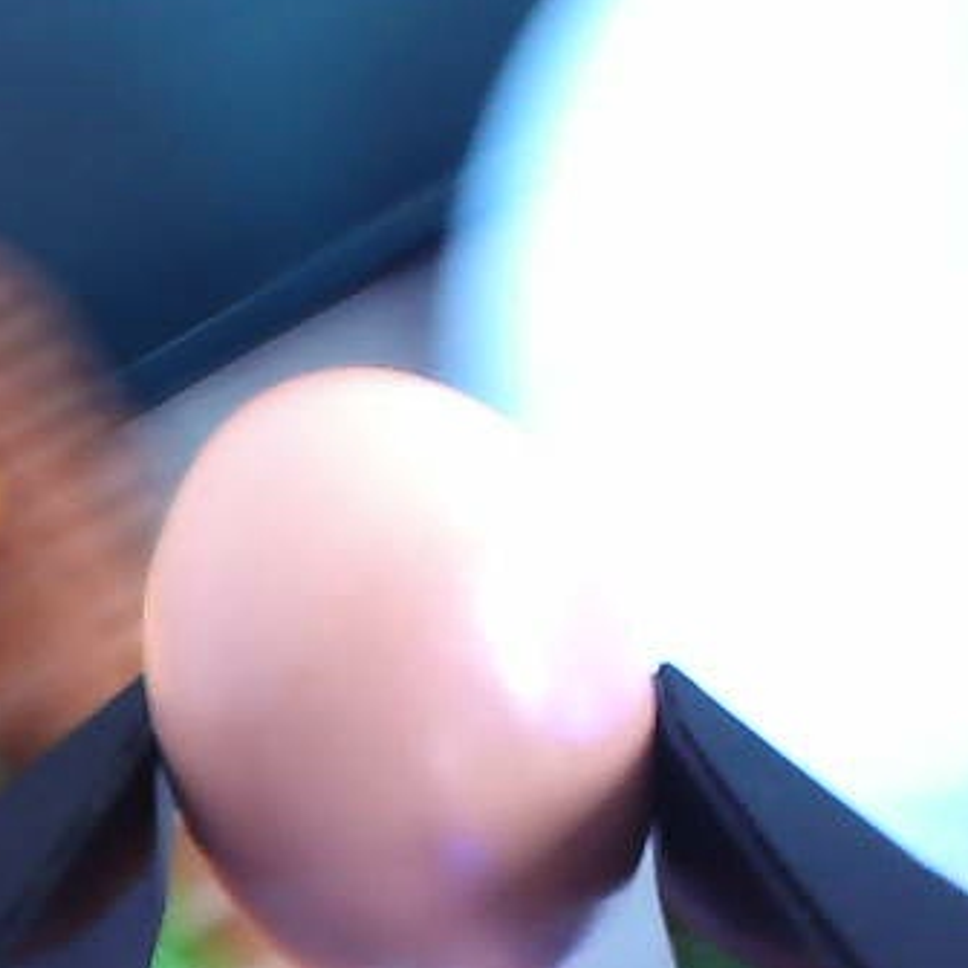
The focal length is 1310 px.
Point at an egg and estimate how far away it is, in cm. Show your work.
Pixel: (403, 703)
Endpoints: (180, 801), (604, 589)
Span in pixels = √((604 - 180)² + (801 - 589)²) = 474 px
Real span ≈ 3.9 cm
Distance from the camera = focal length × real span / span in pixels = 1310 × 3.9 / 474 = 10.8 cm
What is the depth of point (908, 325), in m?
0.250
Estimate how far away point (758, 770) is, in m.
0.103
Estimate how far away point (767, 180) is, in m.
0.240
